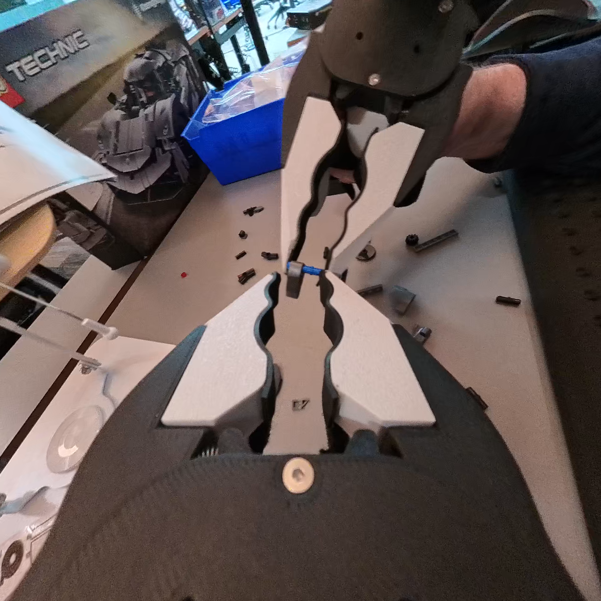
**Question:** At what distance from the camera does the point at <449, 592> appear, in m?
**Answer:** The depth is 0.037 m.

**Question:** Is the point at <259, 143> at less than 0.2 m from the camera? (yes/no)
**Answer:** No.

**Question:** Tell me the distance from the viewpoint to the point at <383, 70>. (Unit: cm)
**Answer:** Roughly 13.2 cm.

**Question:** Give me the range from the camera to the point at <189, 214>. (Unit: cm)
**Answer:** It's 47.6 cm away.

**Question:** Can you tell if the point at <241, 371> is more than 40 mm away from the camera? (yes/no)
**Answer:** Yes.

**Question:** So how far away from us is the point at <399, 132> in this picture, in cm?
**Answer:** It's roughly 13.7 cm from the lens.

